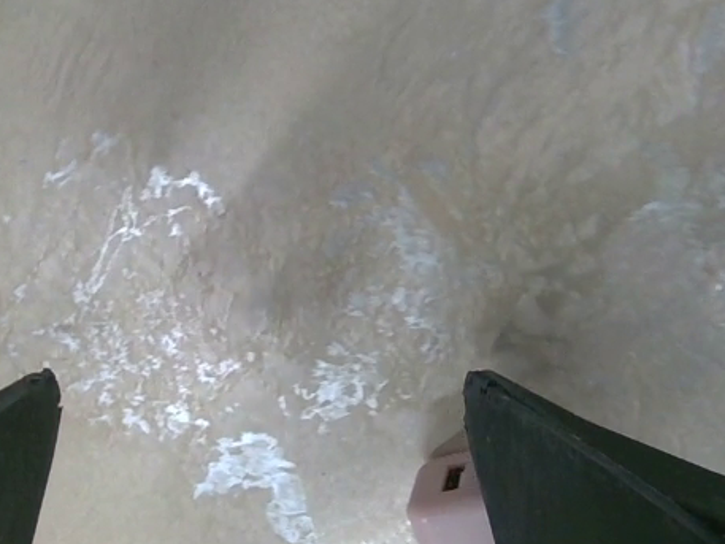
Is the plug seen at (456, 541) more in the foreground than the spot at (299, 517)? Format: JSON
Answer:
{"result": true}
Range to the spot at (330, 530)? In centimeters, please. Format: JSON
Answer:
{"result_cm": 18.2}
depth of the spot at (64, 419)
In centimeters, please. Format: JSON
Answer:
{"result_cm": 19.3}
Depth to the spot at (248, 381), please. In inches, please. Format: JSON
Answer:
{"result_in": 7.0}
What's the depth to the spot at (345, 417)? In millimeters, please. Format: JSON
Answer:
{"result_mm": 173}
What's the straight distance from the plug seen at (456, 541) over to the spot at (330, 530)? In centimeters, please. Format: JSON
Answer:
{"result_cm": 4.6}
